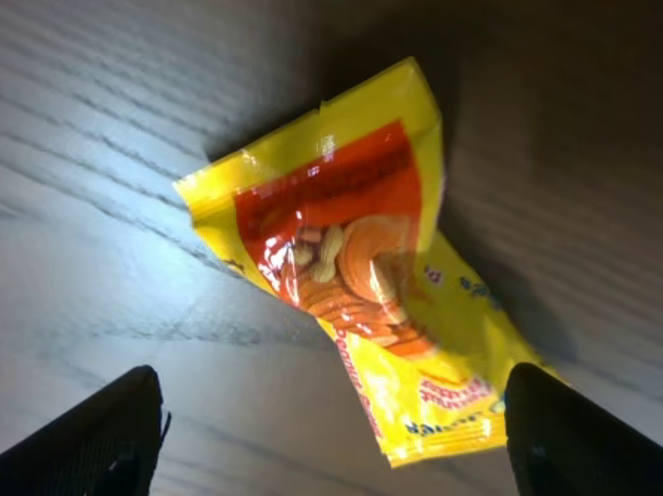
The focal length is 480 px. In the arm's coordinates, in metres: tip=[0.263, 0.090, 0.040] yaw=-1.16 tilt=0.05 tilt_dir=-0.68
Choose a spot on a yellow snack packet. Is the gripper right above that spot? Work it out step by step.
Yellow snack packet: pixel (317, 204)
Going straight down, the gripper lands at: (322, 329)
Offset right in the picture ~ -0.002 m
Offset up in the picture ~ 0.031 m
Picture right, in the arm's axes = (cos(yaw), sin(yaw)) = (cos(-1.16), sin(-1.16)) = (0.399, -0.917)
Picture up, in the arm's axes = (-sin(yaw), cos(yaw)) = (0.917, 0.399)
Move = offset right * picture right + offset up * picture up = -0.002 * (0.399, -0.917) + 0.031 * (0.917, 0.399) = (0.028, 0.014) m
Target = tip + move = (0.263, 0.090) + (0.028, 0.014) = (0.291, 0.104) m
Distance to move = sqrt(0.028**2 + 0.014**2) = 0.031 m
Lined up (within 0.02 m)? 0.031 >= 0.02, so no
